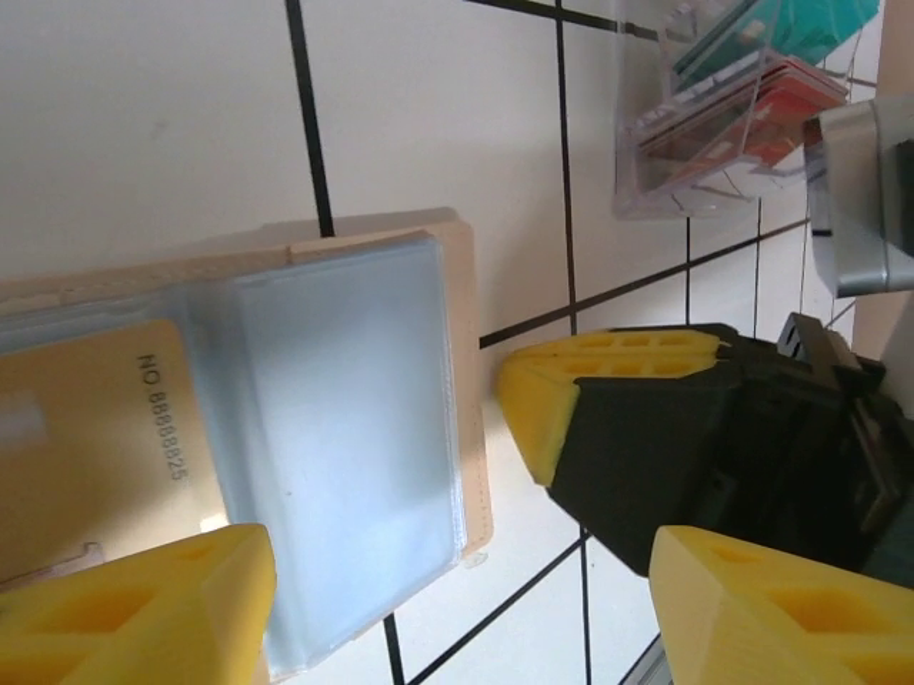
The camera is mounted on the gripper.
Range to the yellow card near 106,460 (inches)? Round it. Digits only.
4
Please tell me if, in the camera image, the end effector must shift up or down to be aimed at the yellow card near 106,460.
up
